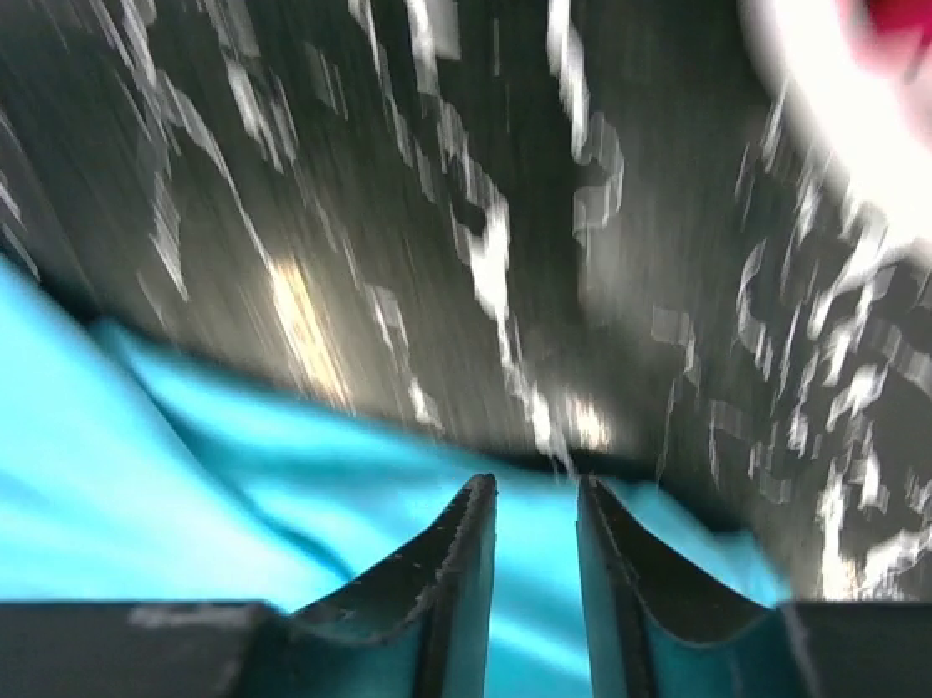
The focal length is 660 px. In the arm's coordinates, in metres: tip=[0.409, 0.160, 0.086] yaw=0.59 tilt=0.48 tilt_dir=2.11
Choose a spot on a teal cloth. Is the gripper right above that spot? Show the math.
Teal cloth: pixel (161, 479)
Spot straight below the gripper: (530, 376)
Offset right in the image ≈ -0.122 m
Offset up in the image ≈ -0.027 m
Image right, in the arm's axes = (cos(yaw), sin(yaw)) = (cos(0.59), sin(0.59)) = (0.831, 0.556)
Image up, in the arm's axes = (-sin(yaw), cos(yaw)) = (-0.556, 0.831)
Move = offset right × image right + offset up × image up = -0.122 × (0.831, 0.556) + (-0.027) × (-0.556, 0.831) = (-0.086, -0.090) m
New position = tip + move = (0.409, 0.160) + (-0.086, -0.090) = (0.323, 0.070) m
Length of the move = √((-0.086)² + (-0.090)²) = 0.124 m
Lined up (within 0.02 m)? 0.124 ≥ 0.02, so no
